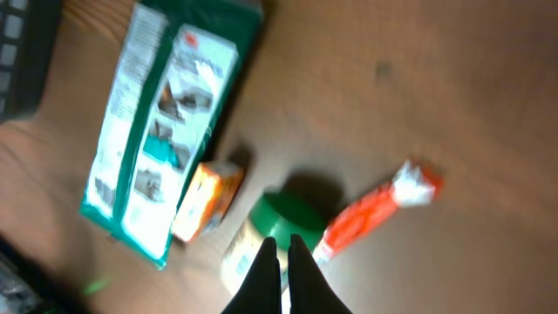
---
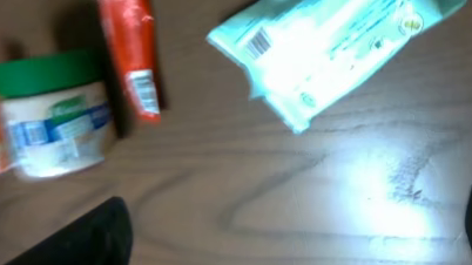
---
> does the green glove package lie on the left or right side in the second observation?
right
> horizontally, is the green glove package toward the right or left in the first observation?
left
